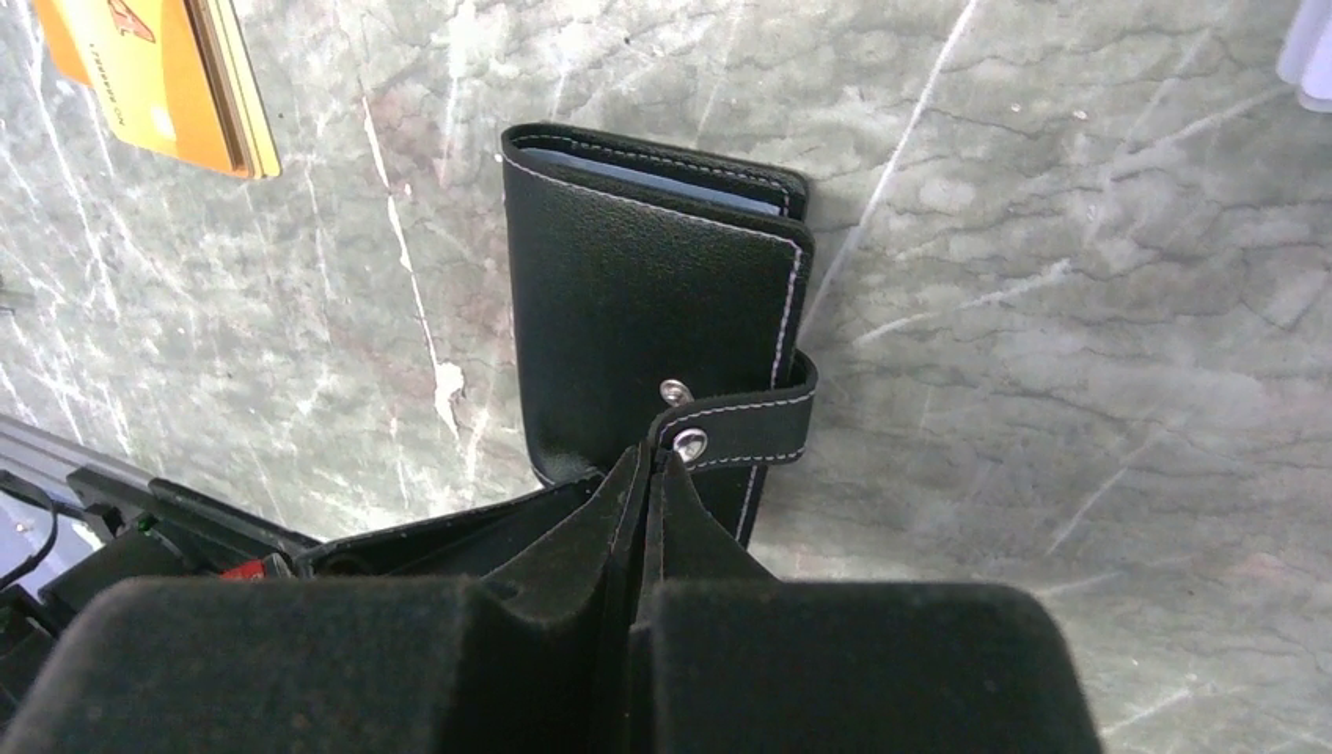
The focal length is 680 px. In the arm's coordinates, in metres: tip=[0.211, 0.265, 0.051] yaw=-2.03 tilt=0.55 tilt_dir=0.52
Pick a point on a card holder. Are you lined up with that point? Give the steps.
Card holder: at (658, 234)
Spot straight below the gripper: (695, 407)
Offset right in the image ≈ -0.009 m
Offset up in the image ≈ 0.043 m
Image right, in the arm's axes = (cos(yaw), sin(yaw)) = (cos(-2.03), sin(-2.03)) = (-0.443, -0.896)
Image up, in the arm's axes = (-sin(yaw), cos(yaw)) = (0.896, -0.443)
Move = offset right * image right + offset up * image up = -0.009 * (-0.443, -0.896) + 0.043 * (0.896, -0.443) = (0.043, -0.011) m
Goal = tip + move = (0.211, 0.265) + (0.043, -0.011) = (0.254, 0.254) m
Length of the move = sqrt(0.043^2 + (-0.011)^2) = 0.044 m
Lined up (within 0.02 m)? 0.044 >= 0.02, so no
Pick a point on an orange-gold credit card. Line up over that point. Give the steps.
Orange-gold credit card: at (135, 47)
Spot straight below the gripper: (695, 407)
Offset right in the image ≈ -0.186 m
Offset up in the image ≈ 0.069 m
Image right, in the arm's axes = (cos(yaw), sin(yaw)) = (cos(-2.03), sin(-2.03)) = (-0.443, -0.896)
Image up, in the arm's axes = (-sin(yaw), cos(yaw)) = (0.896, -0.443)
Move = offset right * image right + offset up * image up = -0.186 * (-0.443, -0.896) + 0.069 * (0.896, -0.443) = (0.144, 0.136) m
Goal = tip + move = (0.211, 0.265) + (0.144, 0.136) = (0.355, 0.401) m
Length of the move = sqrt(0.144^2 + 0.136^2) = 0.198 m
Lined up before the move (within 0.02 m)? 0.198 >= 0.02, so no
